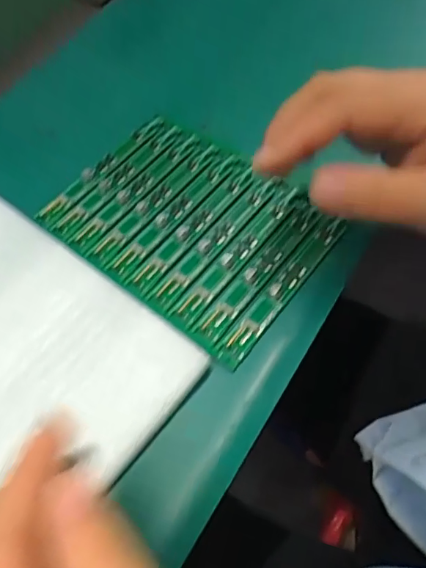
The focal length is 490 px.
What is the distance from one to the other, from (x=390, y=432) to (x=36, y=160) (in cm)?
65.3

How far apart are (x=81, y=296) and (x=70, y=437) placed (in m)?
0.114

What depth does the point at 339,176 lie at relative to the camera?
203mm

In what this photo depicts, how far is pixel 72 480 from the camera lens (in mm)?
144

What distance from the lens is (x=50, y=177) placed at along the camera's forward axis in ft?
2.613

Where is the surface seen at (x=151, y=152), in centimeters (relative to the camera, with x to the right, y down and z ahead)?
(-4.1, -8.9, 32.9)

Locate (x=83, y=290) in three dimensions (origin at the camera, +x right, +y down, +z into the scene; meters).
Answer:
(-0.069, 0.003, 0.262)

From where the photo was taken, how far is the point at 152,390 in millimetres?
236

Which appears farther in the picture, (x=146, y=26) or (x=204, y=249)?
(x=146, y=26)

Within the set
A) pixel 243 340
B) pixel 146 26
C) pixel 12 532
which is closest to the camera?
pixel 12 532

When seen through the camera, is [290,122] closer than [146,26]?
Yes

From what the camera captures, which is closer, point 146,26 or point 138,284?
point 138,284

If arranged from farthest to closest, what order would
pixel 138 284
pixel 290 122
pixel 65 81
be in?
pixel 65 81
pixel 138 284
pixel 290 122

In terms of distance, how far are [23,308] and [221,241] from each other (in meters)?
0.116

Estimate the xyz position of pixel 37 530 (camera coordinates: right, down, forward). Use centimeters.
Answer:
(-4.7, 6.6, 13.0)

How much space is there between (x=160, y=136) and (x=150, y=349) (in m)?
0.163

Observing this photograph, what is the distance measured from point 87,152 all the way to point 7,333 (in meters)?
0.585

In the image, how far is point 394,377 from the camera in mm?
482

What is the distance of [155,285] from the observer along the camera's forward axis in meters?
0.274

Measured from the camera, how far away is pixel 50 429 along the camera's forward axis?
0.510ft

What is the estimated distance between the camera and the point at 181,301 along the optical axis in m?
0.267

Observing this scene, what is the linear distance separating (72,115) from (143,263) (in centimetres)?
54.5

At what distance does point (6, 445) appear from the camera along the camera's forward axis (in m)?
0.231
